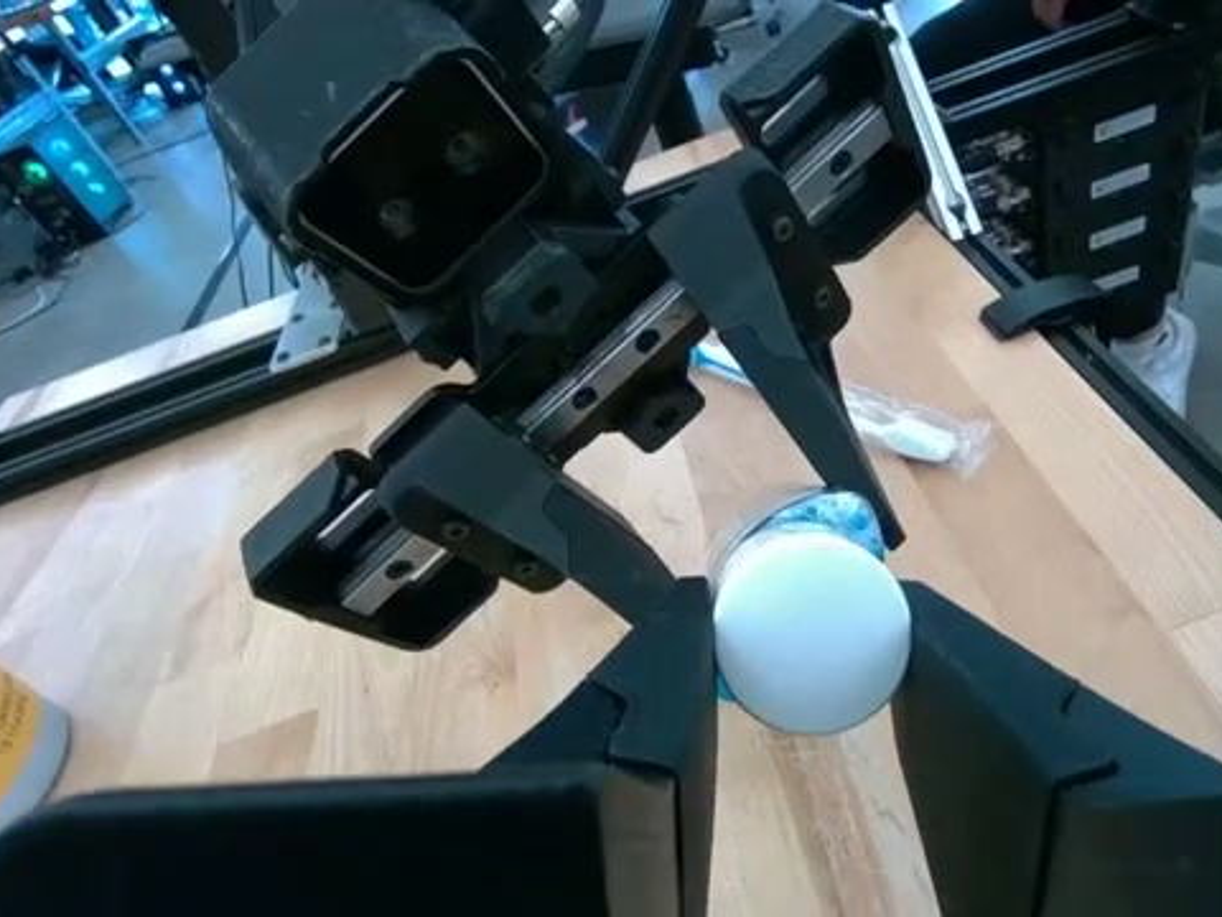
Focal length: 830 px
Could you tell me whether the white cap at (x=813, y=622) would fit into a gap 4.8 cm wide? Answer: yep
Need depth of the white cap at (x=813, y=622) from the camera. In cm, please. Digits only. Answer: 8.9
